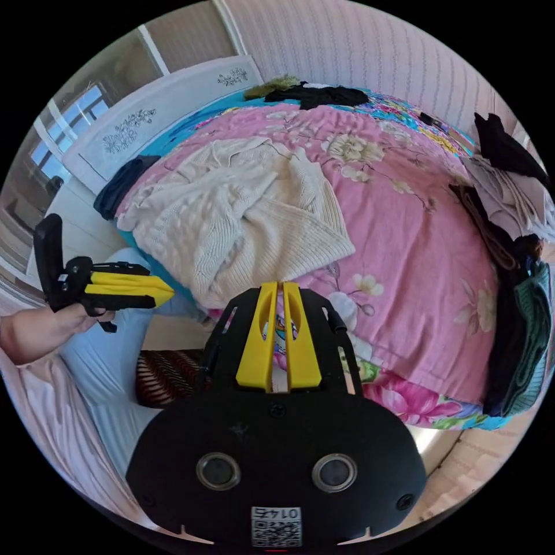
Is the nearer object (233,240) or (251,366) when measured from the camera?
(251,366)

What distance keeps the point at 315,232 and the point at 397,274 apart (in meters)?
0.14

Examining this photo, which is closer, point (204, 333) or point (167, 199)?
point (167, 199)

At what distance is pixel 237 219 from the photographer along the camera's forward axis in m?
0.24

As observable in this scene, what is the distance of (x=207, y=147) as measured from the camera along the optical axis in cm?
38.0

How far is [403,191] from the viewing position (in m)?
0.24

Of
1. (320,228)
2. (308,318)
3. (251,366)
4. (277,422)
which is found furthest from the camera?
(320,228)

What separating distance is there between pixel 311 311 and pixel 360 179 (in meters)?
0.32

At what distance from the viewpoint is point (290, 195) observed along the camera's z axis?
26.4 cm

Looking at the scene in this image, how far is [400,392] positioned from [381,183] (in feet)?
1.21

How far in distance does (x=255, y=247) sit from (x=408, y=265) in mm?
236

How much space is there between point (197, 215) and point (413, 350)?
1.291ft

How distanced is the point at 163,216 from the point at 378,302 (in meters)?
0.41

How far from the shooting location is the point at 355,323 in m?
0.20

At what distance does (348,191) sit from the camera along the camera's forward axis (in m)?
0.26

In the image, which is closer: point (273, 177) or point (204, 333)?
point (273, 177)

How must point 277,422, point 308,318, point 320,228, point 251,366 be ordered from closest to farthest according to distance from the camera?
point 277,422 → point 251,366 → point 308,318 → point 320,228

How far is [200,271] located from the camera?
22.2 cm

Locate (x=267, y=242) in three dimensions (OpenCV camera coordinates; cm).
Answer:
(-1.6, -6.1, 23.1)

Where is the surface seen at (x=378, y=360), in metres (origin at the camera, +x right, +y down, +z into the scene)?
(0.139, 0.107, 0.188)

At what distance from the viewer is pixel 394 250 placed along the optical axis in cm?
20.9

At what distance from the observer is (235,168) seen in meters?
0.32

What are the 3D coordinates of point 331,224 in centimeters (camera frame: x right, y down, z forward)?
(7.6, -8.7, 22.0)
